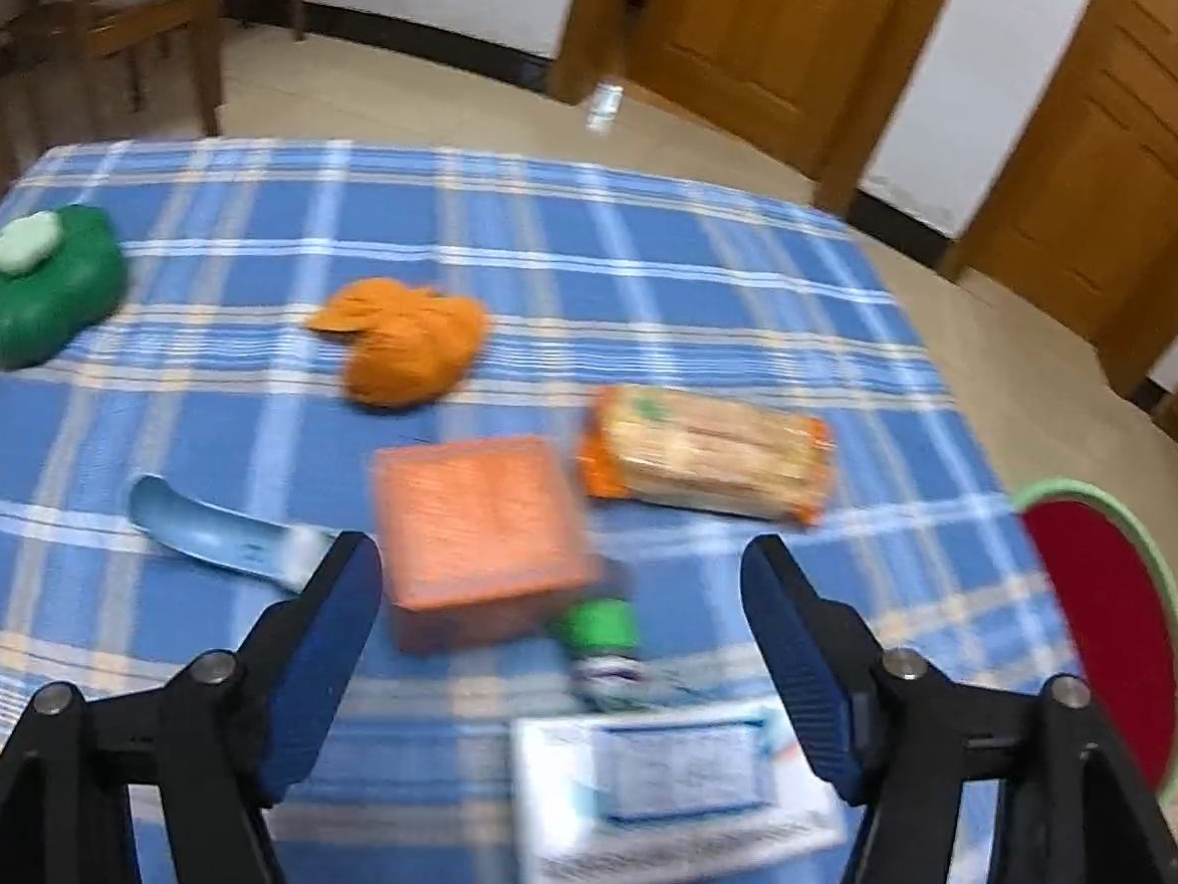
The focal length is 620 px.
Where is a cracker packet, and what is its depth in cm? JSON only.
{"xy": [707, 455], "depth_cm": 20.8}
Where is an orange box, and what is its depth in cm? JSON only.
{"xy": [481, 530], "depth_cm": 14.6}
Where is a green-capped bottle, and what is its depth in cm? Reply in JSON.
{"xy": [602, 636], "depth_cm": 15.9}
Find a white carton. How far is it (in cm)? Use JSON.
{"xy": [667, 792], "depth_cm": 13.1}
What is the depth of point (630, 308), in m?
0.286
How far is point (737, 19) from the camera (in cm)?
170.6
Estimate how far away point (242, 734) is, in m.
0.061
